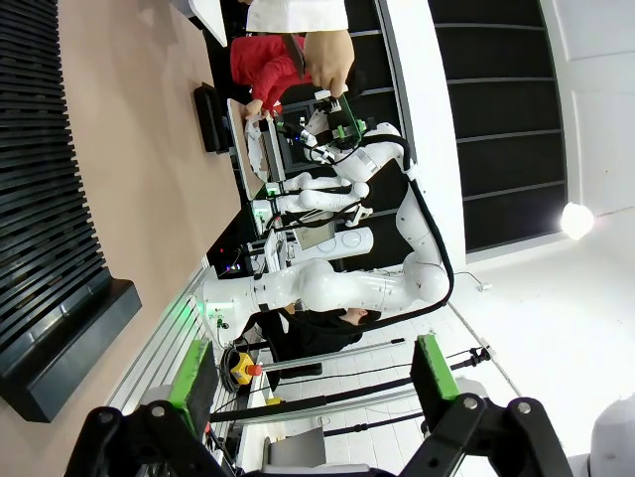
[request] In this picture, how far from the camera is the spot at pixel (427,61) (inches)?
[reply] 165.2 inches
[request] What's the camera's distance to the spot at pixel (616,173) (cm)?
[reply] 380.5 centimeters
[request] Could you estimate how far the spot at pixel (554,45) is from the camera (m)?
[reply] 4.141 meters
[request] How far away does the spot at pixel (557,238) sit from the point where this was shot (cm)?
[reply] 519.5 centimeters
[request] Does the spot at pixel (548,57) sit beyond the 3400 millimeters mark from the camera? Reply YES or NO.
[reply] YES
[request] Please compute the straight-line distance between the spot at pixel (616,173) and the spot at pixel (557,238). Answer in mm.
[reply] 1683 millimeters
